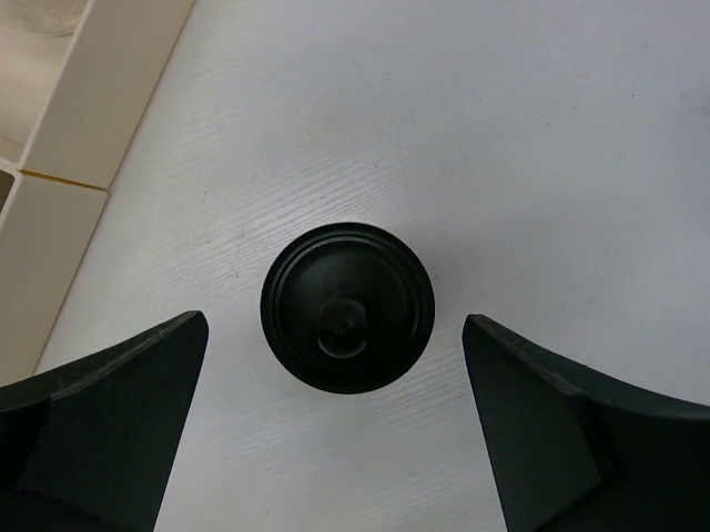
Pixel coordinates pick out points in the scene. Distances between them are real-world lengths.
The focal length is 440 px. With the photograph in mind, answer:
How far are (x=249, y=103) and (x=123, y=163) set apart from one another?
3.29 inches

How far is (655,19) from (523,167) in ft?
0.368

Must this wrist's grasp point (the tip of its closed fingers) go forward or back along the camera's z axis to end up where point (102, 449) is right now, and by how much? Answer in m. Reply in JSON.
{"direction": "back", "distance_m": 0.059}

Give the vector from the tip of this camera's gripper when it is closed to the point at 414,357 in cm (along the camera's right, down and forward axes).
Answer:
(2.8, 1.3, 0.5)

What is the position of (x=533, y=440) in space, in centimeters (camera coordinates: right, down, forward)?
(3.9, 3.6, 9.2)

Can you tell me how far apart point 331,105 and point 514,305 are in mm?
159

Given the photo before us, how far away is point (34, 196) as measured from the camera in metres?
0.200

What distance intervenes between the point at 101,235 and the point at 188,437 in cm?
13.4

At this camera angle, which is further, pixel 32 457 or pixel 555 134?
pixel 555 134

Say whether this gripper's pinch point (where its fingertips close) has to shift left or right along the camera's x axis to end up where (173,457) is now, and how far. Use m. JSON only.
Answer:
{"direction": "left", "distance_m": 0.046}

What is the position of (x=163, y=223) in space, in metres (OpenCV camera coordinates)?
(-0.112, -0.030, 0.260)

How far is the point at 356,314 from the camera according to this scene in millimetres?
118

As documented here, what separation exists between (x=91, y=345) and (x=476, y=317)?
9.34 inches

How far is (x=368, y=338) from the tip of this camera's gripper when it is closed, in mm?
14

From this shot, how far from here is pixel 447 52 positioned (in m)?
0.250

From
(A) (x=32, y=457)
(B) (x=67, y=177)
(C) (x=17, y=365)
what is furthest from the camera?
(C) (x=17, y=365)

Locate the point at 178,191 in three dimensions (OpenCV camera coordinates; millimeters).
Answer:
(-103, -49, 259)

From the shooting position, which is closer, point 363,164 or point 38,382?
point 38,382

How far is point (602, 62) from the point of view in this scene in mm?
248

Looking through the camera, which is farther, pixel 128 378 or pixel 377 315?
pixel 377 315

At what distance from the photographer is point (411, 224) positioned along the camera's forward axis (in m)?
0.255

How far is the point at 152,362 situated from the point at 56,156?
0.149 m

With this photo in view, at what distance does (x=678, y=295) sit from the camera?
252mm

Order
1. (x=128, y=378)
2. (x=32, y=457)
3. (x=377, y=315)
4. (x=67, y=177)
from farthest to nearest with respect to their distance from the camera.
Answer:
(x=67, y=177), (x=377, y=315), (x=128, y=378), (x=32, y=457)

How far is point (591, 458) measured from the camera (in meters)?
0.069

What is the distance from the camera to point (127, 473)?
10.0cm

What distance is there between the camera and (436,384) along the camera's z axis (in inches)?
10.18
